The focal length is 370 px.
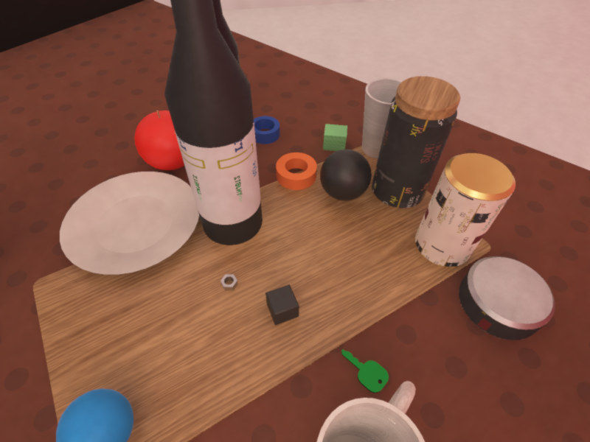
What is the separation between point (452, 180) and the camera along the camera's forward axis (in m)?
0.354

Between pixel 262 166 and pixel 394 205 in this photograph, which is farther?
pixel 262 166

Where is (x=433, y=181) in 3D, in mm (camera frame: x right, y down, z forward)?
(198, -56, 528)

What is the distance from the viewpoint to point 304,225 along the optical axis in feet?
1.546

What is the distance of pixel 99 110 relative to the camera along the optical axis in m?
0.632

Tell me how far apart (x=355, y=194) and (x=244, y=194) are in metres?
0.147

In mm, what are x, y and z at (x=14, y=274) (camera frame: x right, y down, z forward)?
(-322, 61, 424)

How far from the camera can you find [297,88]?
681mm

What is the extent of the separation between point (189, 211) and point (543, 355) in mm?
420

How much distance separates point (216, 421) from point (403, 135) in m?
0.339

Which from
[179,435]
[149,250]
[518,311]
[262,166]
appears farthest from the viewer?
[262,166]

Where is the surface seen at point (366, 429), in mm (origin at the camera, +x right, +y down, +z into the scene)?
(56, 166, 293)

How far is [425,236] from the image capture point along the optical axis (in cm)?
41.9

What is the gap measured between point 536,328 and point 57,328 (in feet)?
1.572

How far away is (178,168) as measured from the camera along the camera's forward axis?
0.528 m

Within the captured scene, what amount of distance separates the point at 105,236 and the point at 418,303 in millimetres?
376

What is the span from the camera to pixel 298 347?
1.215ft

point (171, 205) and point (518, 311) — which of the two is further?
point (171, 205)

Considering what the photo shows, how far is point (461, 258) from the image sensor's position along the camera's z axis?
415 millimetres

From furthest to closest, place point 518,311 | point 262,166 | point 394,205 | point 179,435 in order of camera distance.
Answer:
1. point 262,166
2. point 394,205
3. point 518,311
4. point 179,435

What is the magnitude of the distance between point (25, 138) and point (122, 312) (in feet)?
1.247

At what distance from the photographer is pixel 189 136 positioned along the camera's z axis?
1.079 feet
